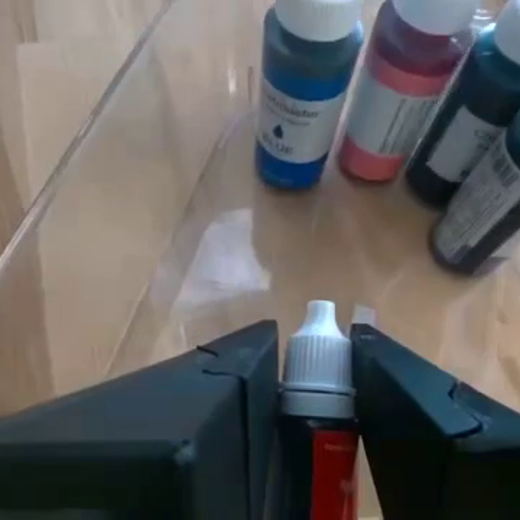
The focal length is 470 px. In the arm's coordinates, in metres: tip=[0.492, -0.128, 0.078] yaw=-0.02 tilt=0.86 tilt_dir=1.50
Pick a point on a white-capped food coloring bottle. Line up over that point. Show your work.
White-capped food coloring bottle: pixel (317, 363)
Going straight down, the gripper lands at: (319, 341)
Offset right in the image ≈ -0.003 m
Offset up in the image ≈ -0.010 m
Image right, in the arm's axes = (cos(yaw), sin(yaw)) = (cos(-0.02), sin(-0.02)) = (1.000, -0.020)
Image up, in the arm's axes = (-sin(yaw), cos(yaw)) = (0.020, 1.000)
Move = offset right × image right + offset up × image up = -0.003 × (1.000, -0.020) + (-0.010) × (0.020, 1.000) = (-0.003, -0.010) m
Target = tip + move = (0.492, -0.128) + (-0.003, -0.010) = (0.489, -0.138) m
Distance to move = √((-0.003)² + (-0.010)²) = 0.010 m
Already lined up (within 0.02 m)? 0.010 < 0.02, so yes
